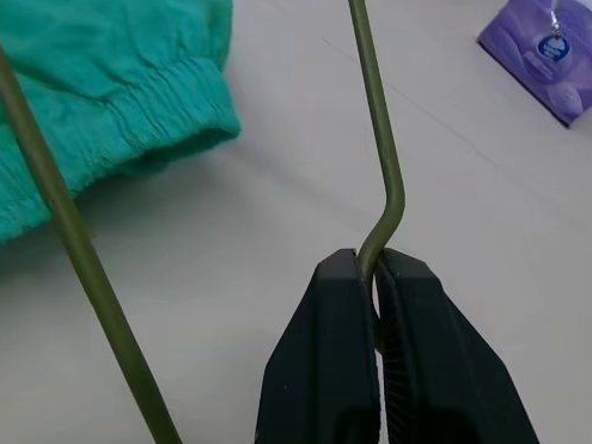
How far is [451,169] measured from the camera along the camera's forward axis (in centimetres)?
26.8

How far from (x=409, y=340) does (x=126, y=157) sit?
0.335 ft

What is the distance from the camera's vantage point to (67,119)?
13.3 cm

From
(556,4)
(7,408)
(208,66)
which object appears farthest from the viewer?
(556,4)

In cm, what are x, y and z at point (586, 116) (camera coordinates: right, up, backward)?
(28.5, 10.4, -44.5)

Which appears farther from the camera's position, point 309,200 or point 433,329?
point 309,200

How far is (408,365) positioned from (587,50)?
418 millimetres

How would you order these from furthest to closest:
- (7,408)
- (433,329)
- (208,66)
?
(208,66)
(7,408)
(433,329)

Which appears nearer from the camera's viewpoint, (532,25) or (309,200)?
(309,200)

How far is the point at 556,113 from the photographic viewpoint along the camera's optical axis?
40.2cm

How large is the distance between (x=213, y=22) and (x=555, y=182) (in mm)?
271

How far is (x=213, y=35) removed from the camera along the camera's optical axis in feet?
0.540

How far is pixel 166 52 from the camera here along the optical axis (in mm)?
151

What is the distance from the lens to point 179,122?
0.143 m

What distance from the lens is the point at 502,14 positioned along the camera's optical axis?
40.7 cm

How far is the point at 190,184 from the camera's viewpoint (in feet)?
0.548

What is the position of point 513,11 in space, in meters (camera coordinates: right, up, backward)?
(0.192, 0.186, -0.402)

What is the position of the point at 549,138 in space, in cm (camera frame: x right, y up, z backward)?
(20.7, 6.8, -37.2)

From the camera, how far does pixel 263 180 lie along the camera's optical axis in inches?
7.42

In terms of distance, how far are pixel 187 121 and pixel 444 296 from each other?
99 millimetres

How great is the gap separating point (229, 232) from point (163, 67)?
0.189 ft

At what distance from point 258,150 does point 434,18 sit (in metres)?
0.292

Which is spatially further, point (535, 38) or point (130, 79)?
point (535, 38)
